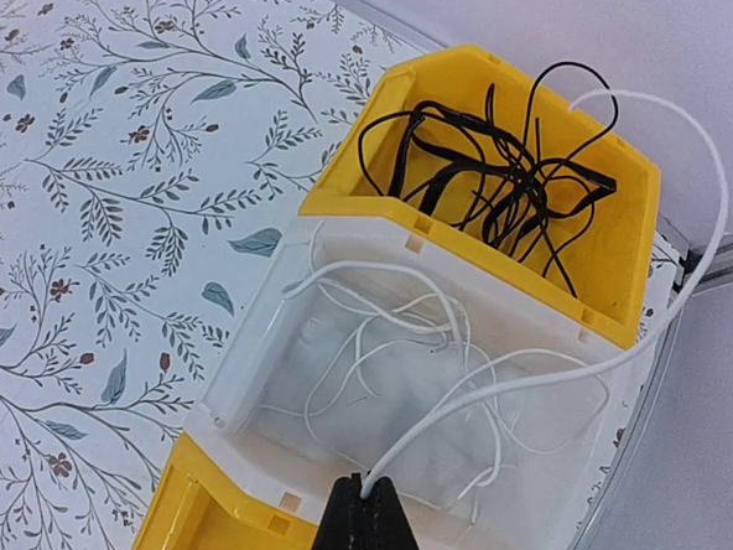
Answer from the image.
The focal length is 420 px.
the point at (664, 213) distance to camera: 12.8 in.
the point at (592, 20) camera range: 9.0 in.
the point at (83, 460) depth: 7.4 in.
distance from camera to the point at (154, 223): 9.1 in.
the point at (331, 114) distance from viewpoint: 10.6 in.
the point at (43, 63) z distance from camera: 9.6 in.
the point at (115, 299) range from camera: 8.5 in.
